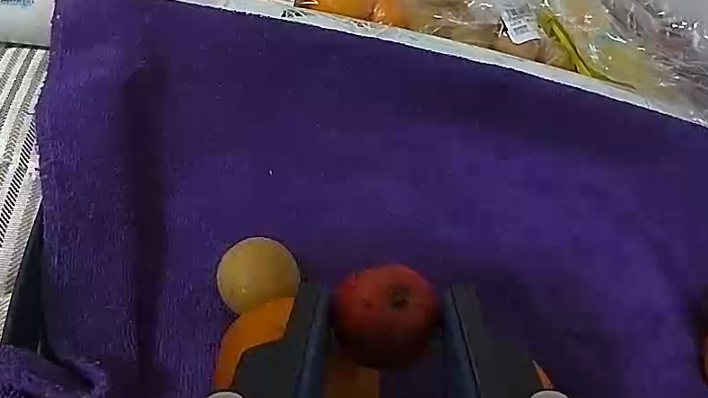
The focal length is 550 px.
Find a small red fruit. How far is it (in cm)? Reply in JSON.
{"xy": [385, 308], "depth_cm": 11.3}
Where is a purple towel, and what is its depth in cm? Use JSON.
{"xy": [191, 130], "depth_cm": 19.9}
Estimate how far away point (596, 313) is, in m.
0.20
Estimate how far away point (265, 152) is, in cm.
20.9
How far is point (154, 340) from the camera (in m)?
0.14
